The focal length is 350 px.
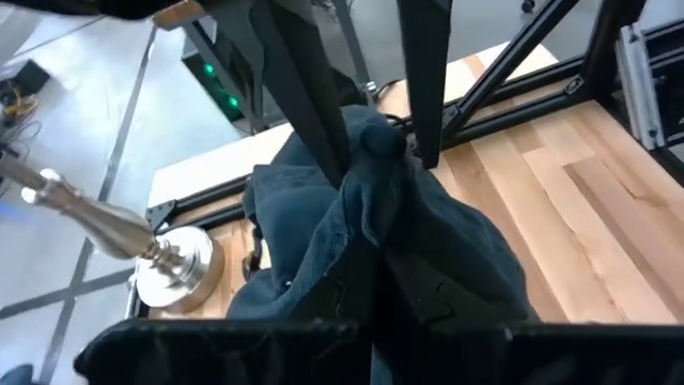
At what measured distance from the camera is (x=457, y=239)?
111 mm

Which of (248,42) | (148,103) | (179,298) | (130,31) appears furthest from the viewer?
(130,31)

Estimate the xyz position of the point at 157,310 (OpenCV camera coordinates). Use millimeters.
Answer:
(-280, 172, 515)

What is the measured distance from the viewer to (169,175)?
686mm

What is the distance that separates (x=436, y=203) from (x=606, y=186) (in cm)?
42.0

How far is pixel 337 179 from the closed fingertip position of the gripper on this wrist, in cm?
2.8

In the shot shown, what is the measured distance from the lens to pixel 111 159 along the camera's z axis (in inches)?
94.03

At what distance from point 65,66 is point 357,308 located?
4829 millimetres

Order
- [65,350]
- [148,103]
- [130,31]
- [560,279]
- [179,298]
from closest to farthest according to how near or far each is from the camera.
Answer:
[560,279]
[179,298]
[65,350]
[148,103]
[130,31]

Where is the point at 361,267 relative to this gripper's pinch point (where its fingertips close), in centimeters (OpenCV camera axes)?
(-0.6, -0.2, -2.9)

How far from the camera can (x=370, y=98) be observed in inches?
23.02

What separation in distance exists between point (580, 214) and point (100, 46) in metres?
4.627

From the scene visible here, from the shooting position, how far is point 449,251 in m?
0.109

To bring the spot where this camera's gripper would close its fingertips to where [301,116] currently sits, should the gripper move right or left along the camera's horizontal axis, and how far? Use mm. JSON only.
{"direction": "left", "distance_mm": 21}

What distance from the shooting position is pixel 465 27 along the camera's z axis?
195.8cm

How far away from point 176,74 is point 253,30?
315.4 cm

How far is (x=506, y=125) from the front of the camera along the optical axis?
50.5 cm

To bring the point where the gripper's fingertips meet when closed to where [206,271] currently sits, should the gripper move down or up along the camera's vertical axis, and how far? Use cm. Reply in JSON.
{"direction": "down", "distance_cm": 9.0}

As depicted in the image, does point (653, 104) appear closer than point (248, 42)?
No

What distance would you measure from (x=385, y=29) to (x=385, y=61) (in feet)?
1.055

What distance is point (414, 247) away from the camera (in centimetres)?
10.5

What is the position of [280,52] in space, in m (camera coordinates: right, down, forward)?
(-0.016, -0.036, 0.087)

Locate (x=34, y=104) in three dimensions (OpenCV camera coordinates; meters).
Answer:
(-3.013, -0.888, 3.333)

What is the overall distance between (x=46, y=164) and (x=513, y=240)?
3.359 m

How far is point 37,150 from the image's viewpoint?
2.800 meters

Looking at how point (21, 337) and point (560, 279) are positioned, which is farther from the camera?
point (21, 337)
